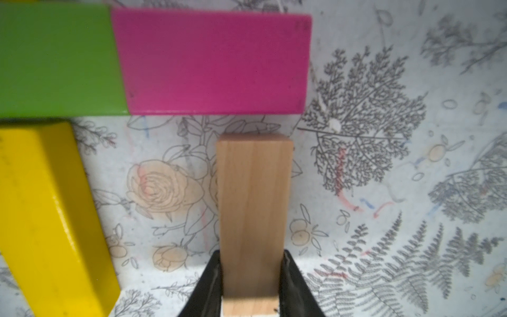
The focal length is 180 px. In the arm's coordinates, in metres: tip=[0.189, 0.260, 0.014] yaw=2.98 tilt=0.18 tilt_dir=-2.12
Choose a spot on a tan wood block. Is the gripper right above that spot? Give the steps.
Tan wood block: pixel (254, 192)
Spot straight below the gripper: (252, 259)
Error right in the picture ~ 0.000 m
Error up in the picture ~ 0.043 m
Picture right, in the arm's axes = (cos(yaw), sin(yaw)) = (cos(2.98), sin(2.98)) = (-0.987, 0.161)
Picture up, in the arm's axes = (-sin(yaw), cos(yaw)) = (-0.161, -0.987)
Move = error right * picture right + error up * picture up = 0.000 * (-0.987, 0.161) + 0.043 * (-0.161, -0.987) = (-0.007, -0.042) m
New position = tip + move = (0.189, 0.260) + (-0.007, -0.042) = (0.182, 0.218) m
Distance to move = sqrt((-0.007)**2 + (-0.042)**2) = 0.043 m
Lined up (within 0.02 m)? 0.043 >= 0.02, so no
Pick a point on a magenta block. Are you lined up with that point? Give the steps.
Magenta block: pixel (214, 63)
Spot straight below the gripper: (252, 259)
Error right in the picture ~ -0.014 m
Error up in the picture ~ 0.087 m
Picture right, in the arm's axes = (cos(yaw), sin(yaw)) = (cos(2.98), sin(2.98)) = (-0.987, 0.161)
Picture up, in the arm's axes = (-sin(yaw), cos(yaw)) = (-0.161, -0.987)
Move = error right * picture right + error up * picture up = -0.014 * (-0.987, 0.161) + 0.087 * (-0.161, -0.987) = (0.000, -0.088) m
New position = tip + move = (0.189, 0.260) + (0.000, -0.088) = (0.189, 0.172) m
Distance to move = sqrt(0.000**2 + (-0.088)**2) = 0.088 m
Lined up (within 0.02 m)? 0.088 >= 0.02, so no
